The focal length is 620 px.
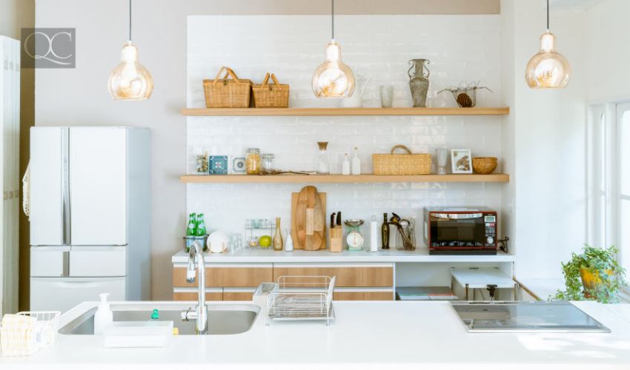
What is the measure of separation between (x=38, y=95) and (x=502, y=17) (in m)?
3.94

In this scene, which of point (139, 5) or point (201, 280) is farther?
point (139, 5)

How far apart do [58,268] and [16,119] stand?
4.28 ft

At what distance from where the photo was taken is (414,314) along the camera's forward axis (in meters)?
2.97

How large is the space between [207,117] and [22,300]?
2266mm

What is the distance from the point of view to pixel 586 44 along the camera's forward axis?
4.80m

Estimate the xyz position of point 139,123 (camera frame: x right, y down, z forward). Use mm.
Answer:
(-1483, -523, 5262)

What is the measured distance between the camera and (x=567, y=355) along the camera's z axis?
237cm

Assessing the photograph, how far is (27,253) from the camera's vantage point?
5465mm

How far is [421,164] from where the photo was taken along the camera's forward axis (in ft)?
16.5

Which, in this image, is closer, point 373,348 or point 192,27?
point 373,348

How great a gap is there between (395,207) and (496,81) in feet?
4.48

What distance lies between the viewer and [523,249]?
4.91 m

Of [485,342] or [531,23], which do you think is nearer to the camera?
[485,342]

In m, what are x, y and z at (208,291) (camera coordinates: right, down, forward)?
(-0.82, 0.82, 4.79)

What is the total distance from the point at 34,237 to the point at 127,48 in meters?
2.49

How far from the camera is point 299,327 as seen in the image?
108 inches

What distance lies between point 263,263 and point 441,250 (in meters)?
1.38

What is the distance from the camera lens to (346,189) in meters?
5.31

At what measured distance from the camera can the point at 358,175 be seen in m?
4.98

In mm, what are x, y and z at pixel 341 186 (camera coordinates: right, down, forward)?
(225, 16, 5312)
